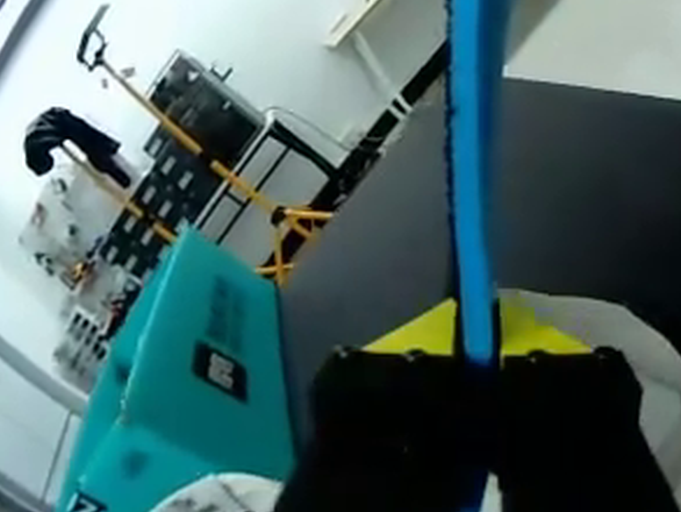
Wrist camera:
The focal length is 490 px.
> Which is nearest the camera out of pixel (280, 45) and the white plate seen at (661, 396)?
The white plate seen at (661, 396)
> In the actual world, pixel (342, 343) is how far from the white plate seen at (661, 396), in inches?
13.9 inches
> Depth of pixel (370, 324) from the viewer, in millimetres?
439 millimetres
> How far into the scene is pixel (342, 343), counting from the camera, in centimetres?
46.3 centimetres
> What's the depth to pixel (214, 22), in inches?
105.4 inches
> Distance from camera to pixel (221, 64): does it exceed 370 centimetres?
No
